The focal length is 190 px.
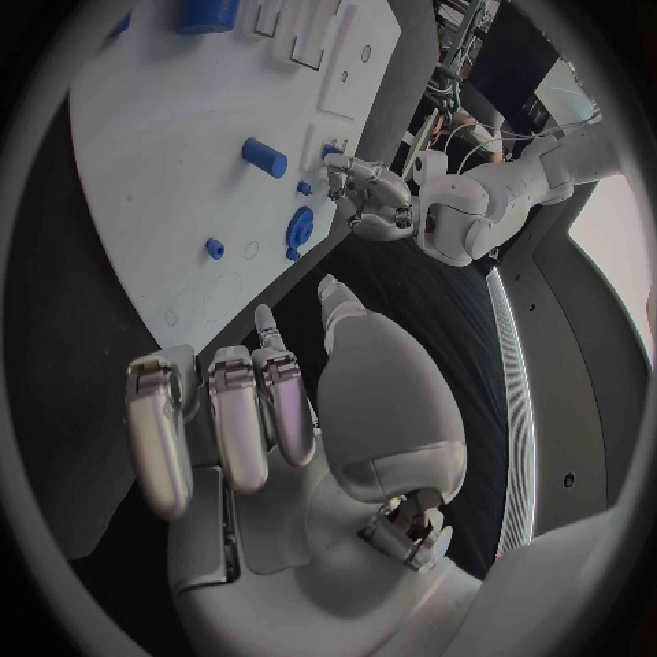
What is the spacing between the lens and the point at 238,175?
0.125m

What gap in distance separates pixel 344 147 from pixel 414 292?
113.2 centimetres

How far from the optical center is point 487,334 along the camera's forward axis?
1.480 metres

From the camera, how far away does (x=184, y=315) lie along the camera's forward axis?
0.540ft

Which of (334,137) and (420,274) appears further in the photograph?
(420,274)

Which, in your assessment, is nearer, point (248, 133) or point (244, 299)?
point (248, 133)

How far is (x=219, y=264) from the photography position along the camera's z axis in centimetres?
17.9

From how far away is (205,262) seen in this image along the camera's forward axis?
0.478 ft

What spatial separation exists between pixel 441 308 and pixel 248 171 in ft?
4.955

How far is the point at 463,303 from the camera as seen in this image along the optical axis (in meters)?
1.509

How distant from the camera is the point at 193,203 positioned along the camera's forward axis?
4.05 inches

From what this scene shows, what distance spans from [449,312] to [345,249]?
0.971m

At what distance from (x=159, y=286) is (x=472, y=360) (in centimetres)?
169.0

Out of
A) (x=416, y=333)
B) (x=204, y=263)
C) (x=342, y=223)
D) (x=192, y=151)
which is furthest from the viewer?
(x=416, y=333)

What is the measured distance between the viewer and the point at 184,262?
12.2 centimetres

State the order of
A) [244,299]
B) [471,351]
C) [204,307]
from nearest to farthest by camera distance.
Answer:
[204,307]
[244,299]
[471,351]

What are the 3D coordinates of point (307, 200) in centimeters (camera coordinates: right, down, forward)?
(-2.6, -16.3, 26.4)

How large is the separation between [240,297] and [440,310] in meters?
1.428

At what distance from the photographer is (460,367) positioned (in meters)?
1.054

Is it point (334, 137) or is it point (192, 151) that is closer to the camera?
point (192, 151)

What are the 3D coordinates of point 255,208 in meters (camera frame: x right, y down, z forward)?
(-0.072, -0.102, 0.170)

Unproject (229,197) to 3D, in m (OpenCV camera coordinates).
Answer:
(-0.081, -0.090, 0.130)

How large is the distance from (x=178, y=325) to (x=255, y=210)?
13.0 centimetres
